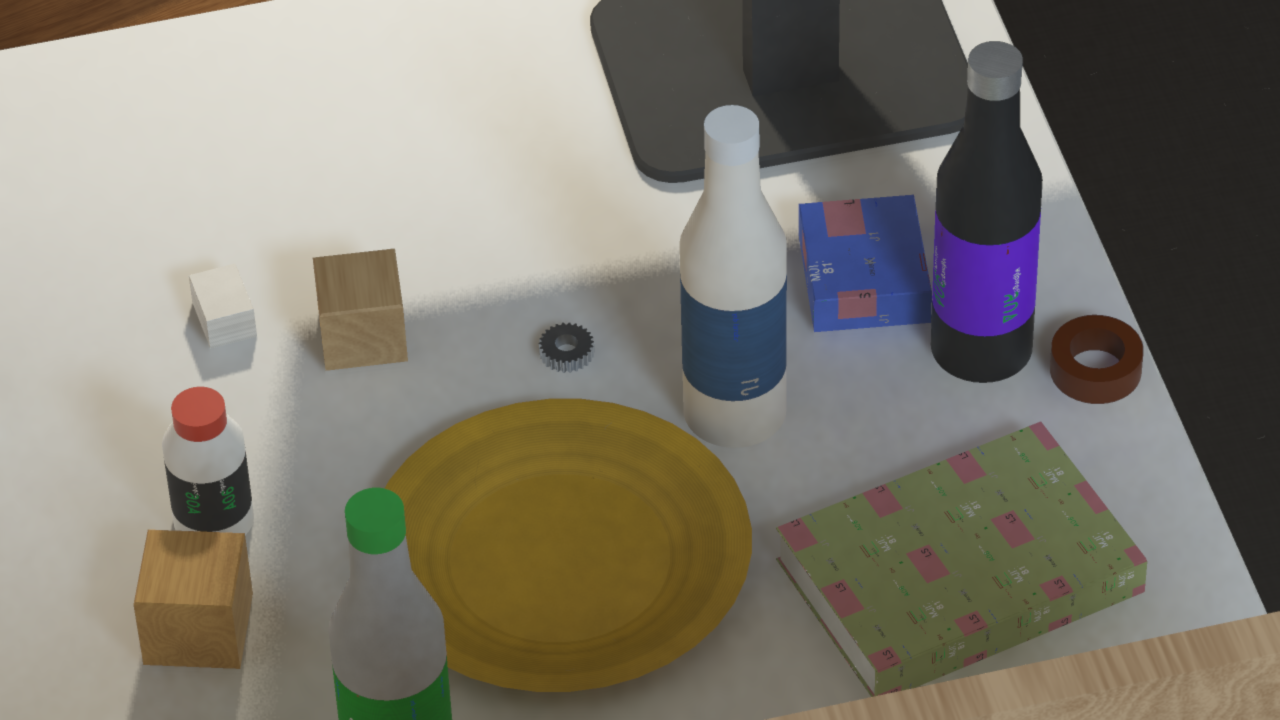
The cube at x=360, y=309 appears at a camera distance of 2.6 metres.
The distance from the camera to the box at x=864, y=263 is 2.7 metres.
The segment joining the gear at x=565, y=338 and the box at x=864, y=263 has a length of 0.2 metres.
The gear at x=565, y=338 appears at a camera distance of 2.7 metres.
